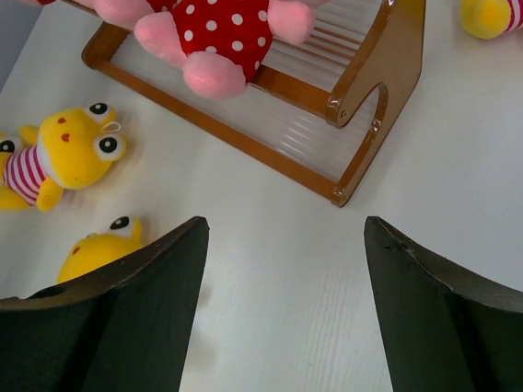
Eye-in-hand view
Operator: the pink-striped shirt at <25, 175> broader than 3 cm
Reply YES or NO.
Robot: YES.
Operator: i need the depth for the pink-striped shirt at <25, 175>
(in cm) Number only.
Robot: 48.9
